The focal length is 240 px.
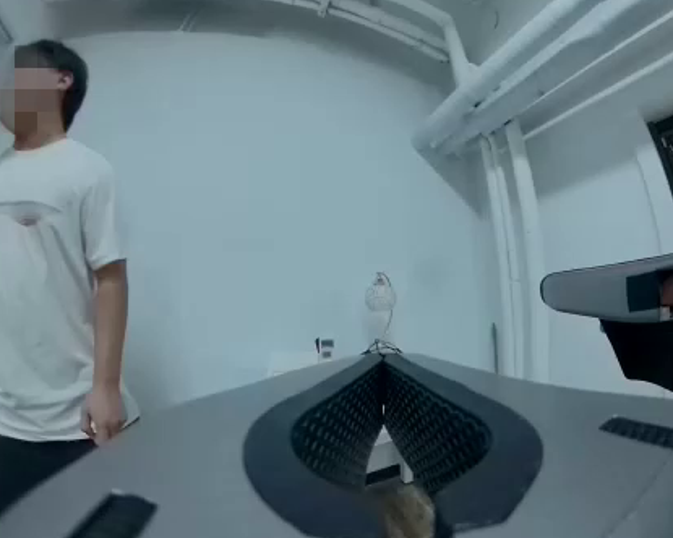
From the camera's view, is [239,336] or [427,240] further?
[427,240]

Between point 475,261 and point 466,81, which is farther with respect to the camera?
point 475,261

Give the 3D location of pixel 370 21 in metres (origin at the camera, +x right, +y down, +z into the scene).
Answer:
(0.149, -1.531, 1.067)

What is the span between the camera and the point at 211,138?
3.486 feet

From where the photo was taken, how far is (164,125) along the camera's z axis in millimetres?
998

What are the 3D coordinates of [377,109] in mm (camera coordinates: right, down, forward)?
(231, -1009, 1332)

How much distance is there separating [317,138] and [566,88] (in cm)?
155.6

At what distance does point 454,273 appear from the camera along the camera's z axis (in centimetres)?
138.0

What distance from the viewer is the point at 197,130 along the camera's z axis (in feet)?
3.421

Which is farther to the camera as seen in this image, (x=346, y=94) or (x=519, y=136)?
(x=346, y=94)

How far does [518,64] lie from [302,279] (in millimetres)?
1386

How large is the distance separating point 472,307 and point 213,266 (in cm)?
145.5

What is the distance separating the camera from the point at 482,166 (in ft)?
4.800

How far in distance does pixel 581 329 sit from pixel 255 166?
189.9cm

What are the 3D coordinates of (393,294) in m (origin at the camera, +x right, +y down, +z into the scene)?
(0.229, 0.106, 0.980)

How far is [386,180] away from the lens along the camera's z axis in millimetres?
1305

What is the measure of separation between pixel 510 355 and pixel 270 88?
1.959 m

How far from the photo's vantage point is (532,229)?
3.040 ft

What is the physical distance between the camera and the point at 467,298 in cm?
139.4

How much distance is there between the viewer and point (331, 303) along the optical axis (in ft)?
3.821

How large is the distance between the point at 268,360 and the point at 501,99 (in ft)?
5.626
